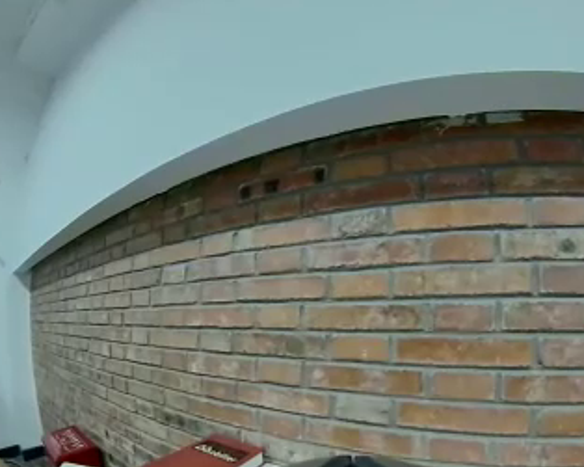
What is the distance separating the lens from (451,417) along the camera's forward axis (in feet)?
1.09

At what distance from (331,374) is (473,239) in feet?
1.14

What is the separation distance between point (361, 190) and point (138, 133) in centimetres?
62.1

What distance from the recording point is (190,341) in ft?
2.25

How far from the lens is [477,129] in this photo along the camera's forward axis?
0.44 meters

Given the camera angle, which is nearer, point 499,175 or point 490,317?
point 490,317

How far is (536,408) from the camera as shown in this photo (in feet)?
0.87

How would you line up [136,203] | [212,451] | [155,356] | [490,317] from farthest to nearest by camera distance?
[136,203]
[155,356]
[212,451]
[490,317]

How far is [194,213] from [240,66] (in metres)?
0.38

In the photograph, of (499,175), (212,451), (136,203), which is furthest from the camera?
(136,203)

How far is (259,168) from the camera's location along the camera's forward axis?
68.0 cm

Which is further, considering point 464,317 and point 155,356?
point 155,356

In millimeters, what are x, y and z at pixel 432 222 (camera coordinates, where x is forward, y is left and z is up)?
(441, -232, 27)

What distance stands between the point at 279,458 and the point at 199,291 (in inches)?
17.18

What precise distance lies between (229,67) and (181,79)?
0.18m

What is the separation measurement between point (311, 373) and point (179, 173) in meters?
0.56

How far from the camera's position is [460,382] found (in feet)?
1.13

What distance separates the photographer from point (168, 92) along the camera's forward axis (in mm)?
722

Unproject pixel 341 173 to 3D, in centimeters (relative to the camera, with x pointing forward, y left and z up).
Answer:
(55.9, -9.3, 11.9)

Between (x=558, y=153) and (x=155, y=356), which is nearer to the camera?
(x=558, y=153)

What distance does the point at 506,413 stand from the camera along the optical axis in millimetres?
288

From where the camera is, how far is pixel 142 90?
822mm

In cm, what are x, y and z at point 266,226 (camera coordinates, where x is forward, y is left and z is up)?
(62.8, 5.4, 1.6)
